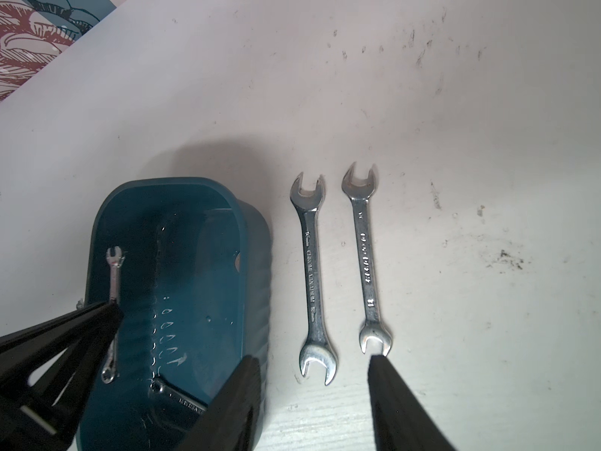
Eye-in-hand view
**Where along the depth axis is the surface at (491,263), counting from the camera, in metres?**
around 0.19 metres

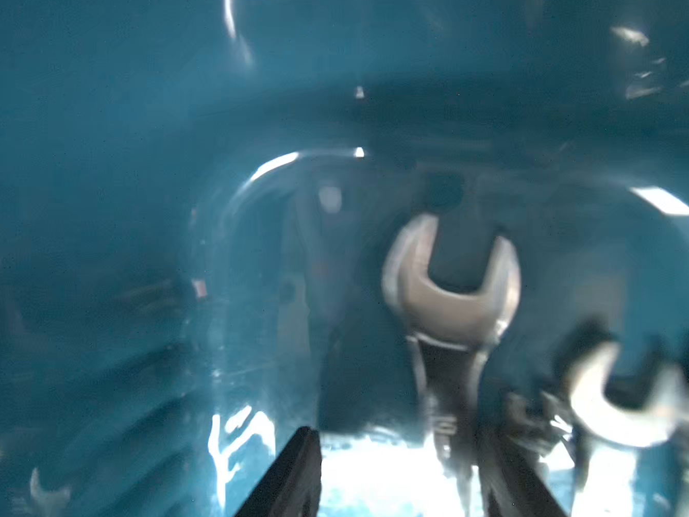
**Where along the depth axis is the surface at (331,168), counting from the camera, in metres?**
around 0.09 metres

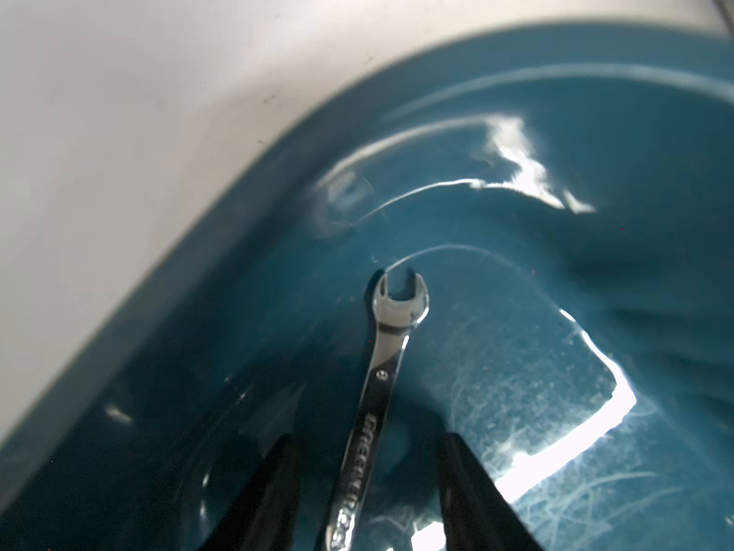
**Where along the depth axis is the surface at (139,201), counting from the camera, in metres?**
around 0.10 metres

